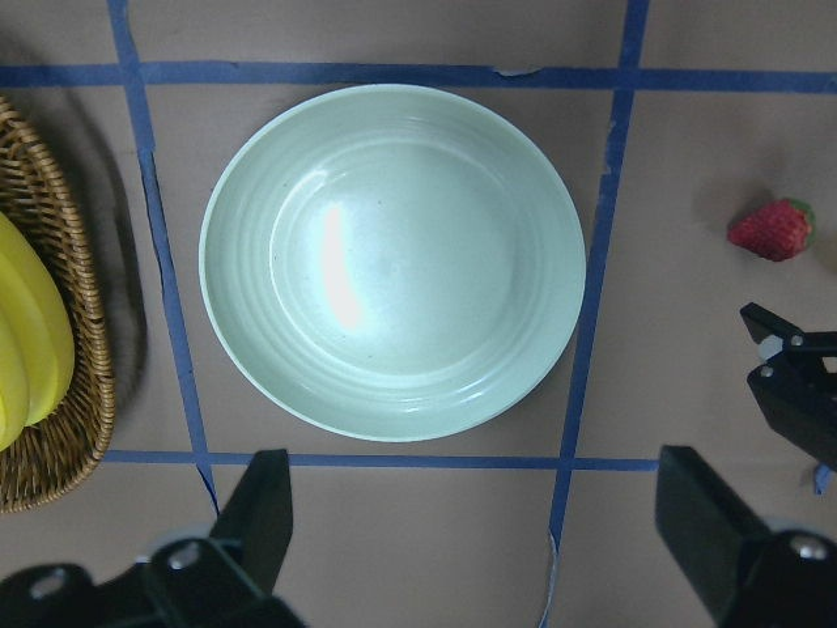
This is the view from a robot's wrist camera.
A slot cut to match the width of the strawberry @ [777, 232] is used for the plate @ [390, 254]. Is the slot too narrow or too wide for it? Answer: Too narrow.
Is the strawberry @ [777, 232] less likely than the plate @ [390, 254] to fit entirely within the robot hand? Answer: No.
